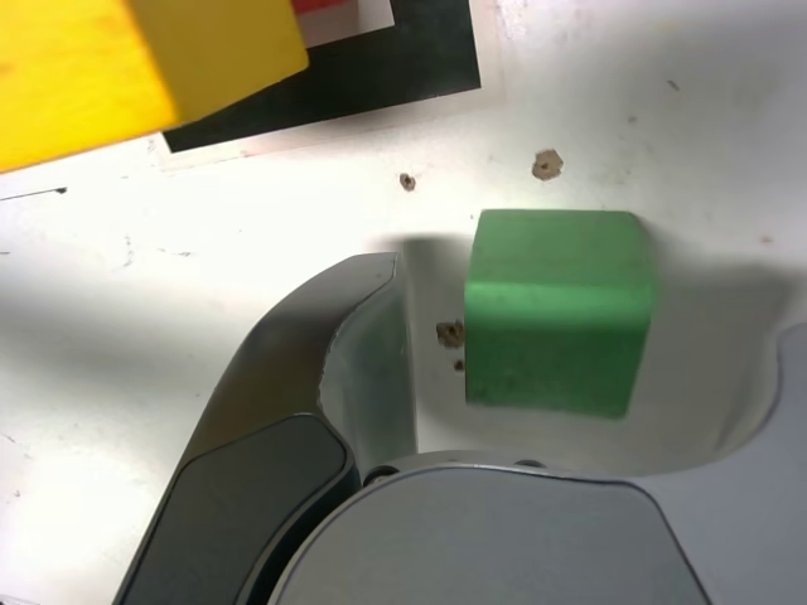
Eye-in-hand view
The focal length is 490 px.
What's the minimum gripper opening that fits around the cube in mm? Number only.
39
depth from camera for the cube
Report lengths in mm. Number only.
107
